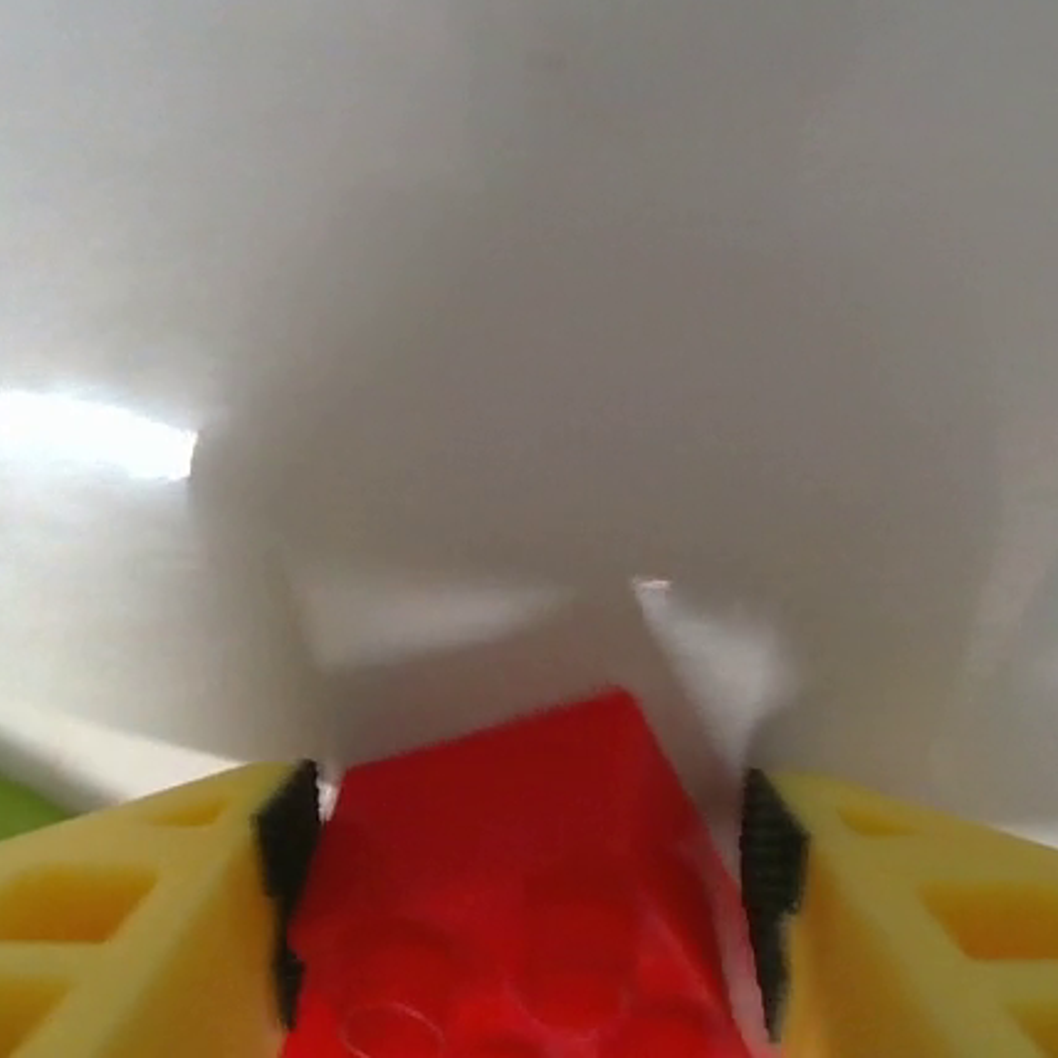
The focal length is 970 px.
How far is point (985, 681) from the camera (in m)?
0.086
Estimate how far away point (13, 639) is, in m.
0.094
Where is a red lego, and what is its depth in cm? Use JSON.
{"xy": [515, 886], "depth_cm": 7.6}
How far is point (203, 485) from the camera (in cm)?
8.3
